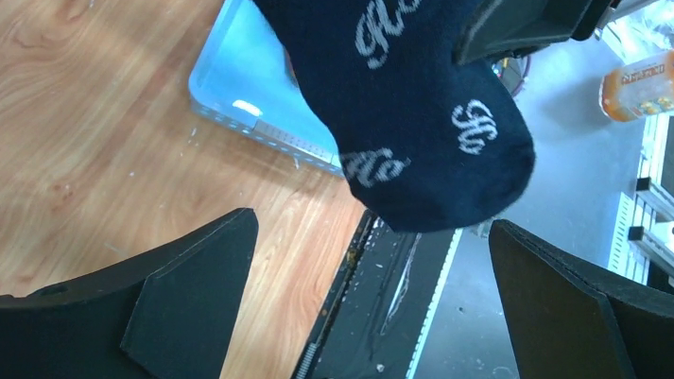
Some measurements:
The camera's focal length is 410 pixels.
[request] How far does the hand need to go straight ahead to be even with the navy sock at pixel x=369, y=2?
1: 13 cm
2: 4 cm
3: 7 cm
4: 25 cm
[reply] 2
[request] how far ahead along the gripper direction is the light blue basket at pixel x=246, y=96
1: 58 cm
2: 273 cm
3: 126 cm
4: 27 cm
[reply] 4
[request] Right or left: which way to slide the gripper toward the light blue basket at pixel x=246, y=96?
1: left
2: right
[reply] 1
